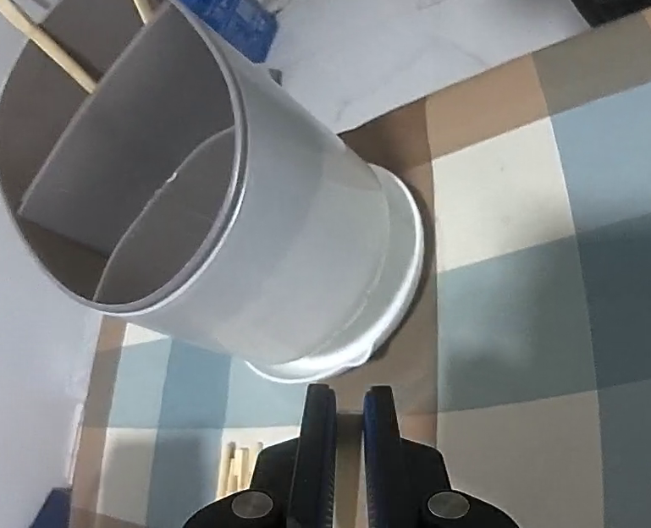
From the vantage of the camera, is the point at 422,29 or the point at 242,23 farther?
the point at 242,23

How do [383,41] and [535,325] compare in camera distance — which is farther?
[383,41]

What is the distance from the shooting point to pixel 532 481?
160 millimetres

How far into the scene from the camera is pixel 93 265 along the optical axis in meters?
0.20

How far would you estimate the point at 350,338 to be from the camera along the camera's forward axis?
21.5cm

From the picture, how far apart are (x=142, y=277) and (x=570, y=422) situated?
0.526ft

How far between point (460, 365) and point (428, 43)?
0.91 metres

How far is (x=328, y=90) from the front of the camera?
1093 millimetres

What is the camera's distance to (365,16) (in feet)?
3.73

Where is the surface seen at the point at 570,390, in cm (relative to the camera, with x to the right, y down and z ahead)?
(8.6, 4.5, 16.5)

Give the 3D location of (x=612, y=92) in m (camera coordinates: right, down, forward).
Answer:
(0.127, -0.077, 0.198)

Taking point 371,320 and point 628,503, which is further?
point 371,320

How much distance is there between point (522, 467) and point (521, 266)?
0.08 metres

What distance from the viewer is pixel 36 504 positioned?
2.997 ft

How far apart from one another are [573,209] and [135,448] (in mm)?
293

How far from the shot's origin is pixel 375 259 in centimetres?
21.1

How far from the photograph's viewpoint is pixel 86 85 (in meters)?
0.20

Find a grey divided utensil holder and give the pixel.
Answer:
[210, 204]
